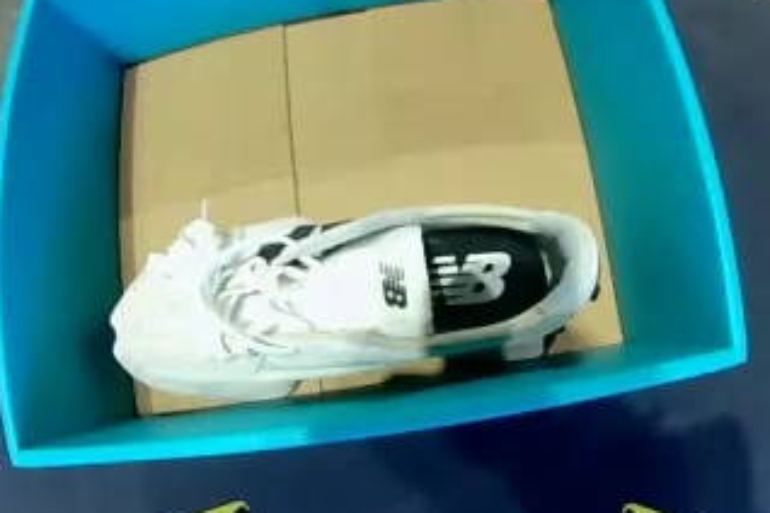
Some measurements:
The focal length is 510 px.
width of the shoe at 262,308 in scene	2.8 inches
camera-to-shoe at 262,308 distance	9.7 inches
